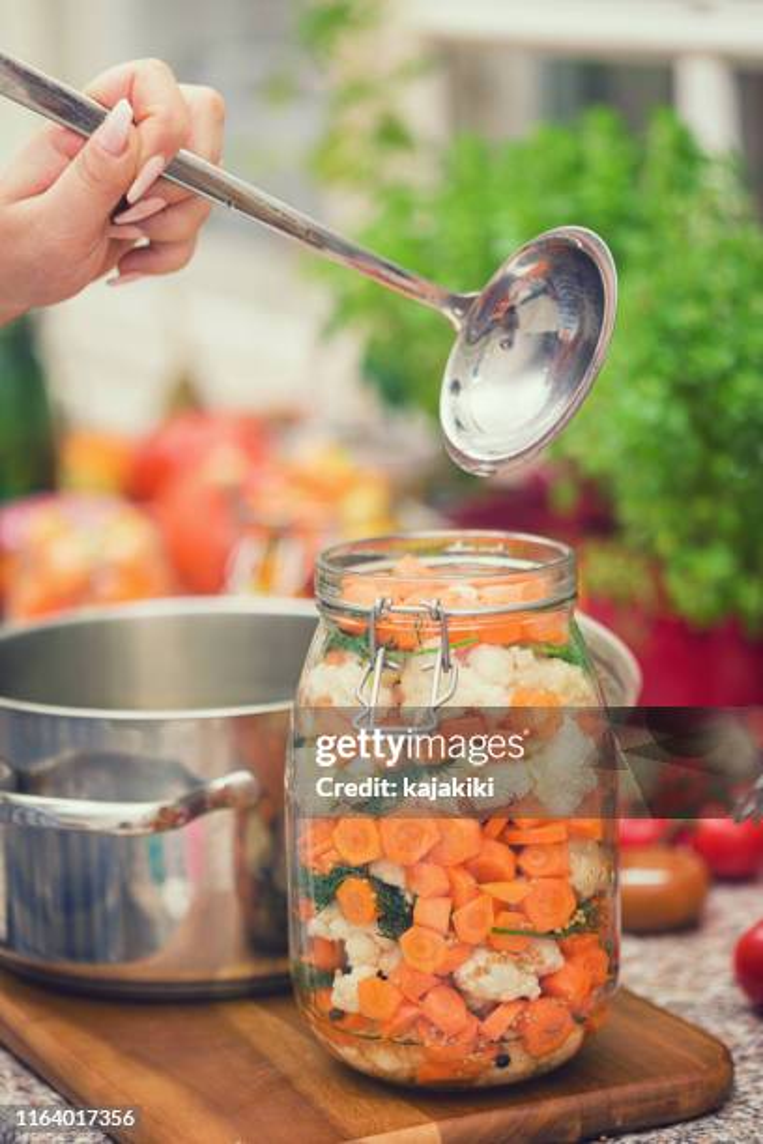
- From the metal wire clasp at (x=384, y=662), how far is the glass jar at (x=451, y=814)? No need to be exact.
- 6 centimeters
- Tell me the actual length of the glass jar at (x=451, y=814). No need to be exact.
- 20 centimeters
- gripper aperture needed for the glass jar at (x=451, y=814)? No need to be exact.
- 12 centimeters
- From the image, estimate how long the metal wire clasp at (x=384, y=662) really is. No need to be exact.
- 5 centimeters
